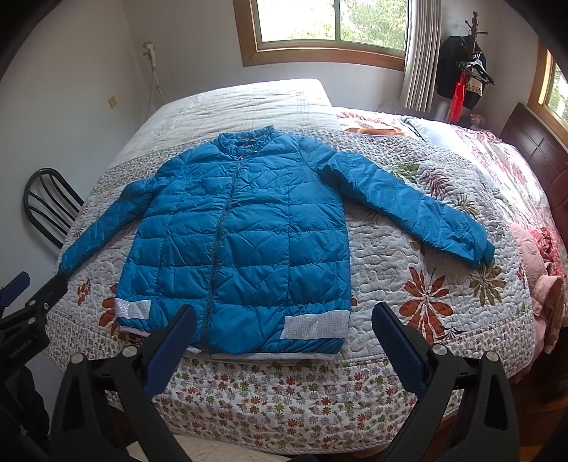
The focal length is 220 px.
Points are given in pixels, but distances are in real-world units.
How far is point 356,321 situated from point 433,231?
0.27m

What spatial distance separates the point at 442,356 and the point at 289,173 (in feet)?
1.54

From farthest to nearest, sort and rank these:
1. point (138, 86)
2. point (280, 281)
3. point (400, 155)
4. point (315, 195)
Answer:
point (138, 86) > point (400, 155) > point (315, 195) > point (280, 281)

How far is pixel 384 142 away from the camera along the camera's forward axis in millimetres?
593

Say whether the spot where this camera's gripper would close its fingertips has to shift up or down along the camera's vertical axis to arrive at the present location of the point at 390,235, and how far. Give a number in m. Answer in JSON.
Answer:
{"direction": "up", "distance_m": 0.049}

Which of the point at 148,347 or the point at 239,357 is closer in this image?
the point at 148,347

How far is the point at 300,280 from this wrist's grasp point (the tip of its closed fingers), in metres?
0.21

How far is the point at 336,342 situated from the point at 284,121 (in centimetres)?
68.0

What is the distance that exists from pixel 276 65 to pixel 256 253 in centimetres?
185.0

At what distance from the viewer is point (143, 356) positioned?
0.217 ft

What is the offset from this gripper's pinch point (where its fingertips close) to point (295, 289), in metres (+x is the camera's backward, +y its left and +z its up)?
(-0.202, -0.016, -0.037)

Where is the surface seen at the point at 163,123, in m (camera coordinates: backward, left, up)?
(-0.835, 0.587, 0.577)

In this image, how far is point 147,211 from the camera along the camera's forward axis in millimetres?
456

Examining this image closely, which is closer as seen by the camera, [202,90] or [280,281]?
[280,281]

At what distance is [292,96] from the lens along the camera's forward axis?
817 mm

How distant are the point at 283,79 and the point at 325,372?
2040 millimetres

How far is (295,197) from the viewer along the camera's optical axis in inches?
16.91

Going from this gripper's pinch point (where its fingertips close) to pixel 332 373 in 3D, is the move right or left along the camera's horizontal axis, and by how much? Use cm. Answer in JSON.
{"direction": "right", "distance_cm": 7.0}

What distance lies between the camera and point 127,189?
49.4 centimetres

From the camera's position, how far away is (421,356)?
6.6 cm

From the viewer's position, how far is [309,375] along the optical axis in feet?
0.90

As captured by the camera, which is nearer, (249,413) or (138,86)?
(249,413)

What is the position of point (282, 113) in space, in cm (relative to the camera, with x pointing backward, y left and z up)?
(-70.9, 0.6, 47.1)

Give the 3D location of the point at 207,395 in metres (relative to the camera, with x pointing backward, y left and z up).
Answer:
(-0.254, 0.114, -0.231)

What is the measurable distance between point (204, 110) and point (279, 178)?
68.8cm

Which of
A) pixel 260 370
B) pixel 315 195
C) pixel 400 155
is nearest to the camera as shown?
pixel 260 370

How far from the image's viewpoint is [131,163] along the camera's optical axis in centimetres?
65.4
